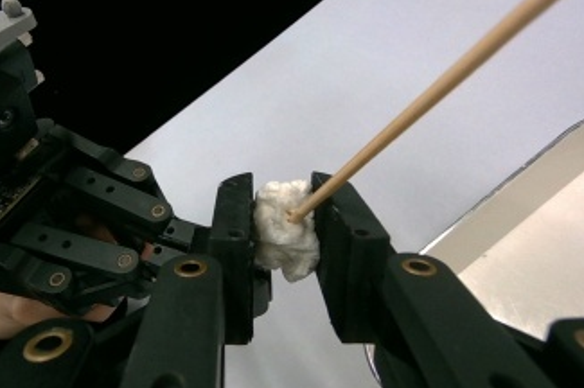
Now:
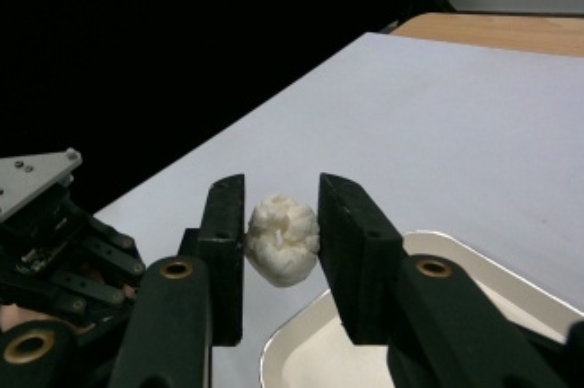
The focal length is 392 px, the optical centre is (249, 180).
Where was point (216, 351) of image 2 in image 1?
[288, 330]
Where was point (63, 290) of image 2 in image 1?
[33, 255]
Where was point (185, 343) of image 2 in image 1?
on the gripper
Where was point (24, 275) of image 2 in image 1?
out of view
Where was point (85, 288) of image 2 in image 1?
[69, 250]
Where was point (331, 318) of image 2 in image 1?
[477, 277]
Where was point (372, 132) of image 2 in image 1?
[486, 7]
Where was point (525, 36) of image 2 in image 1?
out of view
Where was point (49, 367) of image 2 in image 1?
on the gripper
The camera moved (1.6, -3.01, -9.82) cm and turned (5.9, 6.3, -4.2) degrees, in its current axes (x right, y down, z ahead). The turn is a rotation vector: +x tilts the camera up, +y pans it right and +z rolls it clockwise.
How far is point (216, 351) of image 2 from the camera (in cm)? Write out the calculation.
In image 1: (288, 330)
Lens distortion: small
With the camera's turn undone = (288, 330) rotated by (-5.9, -6.3, 4.2) degrees = (233, 379)
Parallax in y = 379 - 351 = 28 px
Pixels from centre = 379 - 180 = 199 px
Depth = (focal length * move down - pixels from centre * move ahead) / parallax = (392 * (-3.01) - 199 * (-9.82)) / 28 = (-1179.92 - (-1954.18)) / 28 = 774.26 / 28 = 27.7 cm
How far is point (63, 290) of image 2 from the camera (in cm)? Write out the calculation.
In image 1: (33, 255)
Lens distortion: small
With the camera's turn undone = (33, 255) rotated by (-5.9, -6.3, 4.2) degrees = (-41, 286)
Parallax in x = -41 - 63 = -104 px
Pixels from centre = -41 - 249 = -290 px
Depth = (focal length * move right - pixels from centre * move ahead) / parallax = (392 * 1.6 - (-290) * (-9.82)) / (-104) = (627.2 - 2847.8) / (-104) = -2220.6 / (-104) = 21.4 cm
